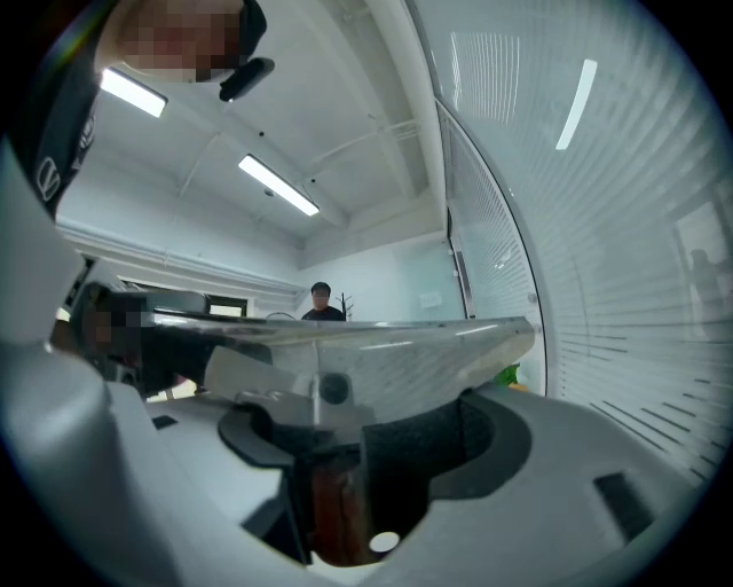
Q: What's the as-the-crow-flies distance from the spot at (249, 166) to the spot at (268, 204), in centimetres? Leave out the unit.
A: 133
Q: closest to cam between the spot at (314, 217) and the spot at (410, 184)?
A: spot at (410, 184)
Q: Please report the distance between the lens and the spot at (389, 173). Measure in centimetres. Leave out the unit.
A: 239
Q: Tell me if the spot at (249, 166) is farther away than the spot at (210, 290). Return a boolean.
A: false
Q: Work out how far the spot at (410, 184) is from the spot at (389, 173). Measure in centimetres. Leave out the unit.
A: 37
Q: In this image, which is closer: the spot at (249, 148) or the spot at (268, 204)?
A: spot at (249, 148)
